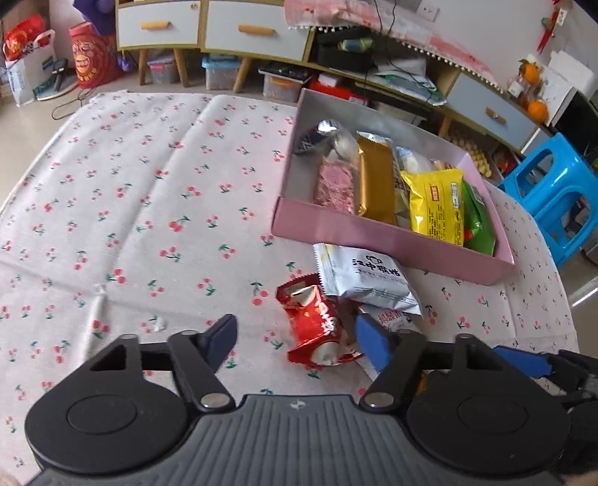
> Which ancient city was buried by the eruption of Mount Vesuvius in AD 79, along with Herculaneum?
Pompeii was buried by that eruption.
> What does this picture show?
A black gripper reaches over a table with a patterned cloth, where small shiny packets lie in and beside an open container, with cabinets and a blue plastic stool in the background.
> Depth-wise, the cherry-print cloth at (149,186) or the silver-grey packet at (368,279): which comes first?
the silver-grey packet
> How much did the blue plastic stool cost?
The photo doesn't show what the stool cost, so I can't tell.
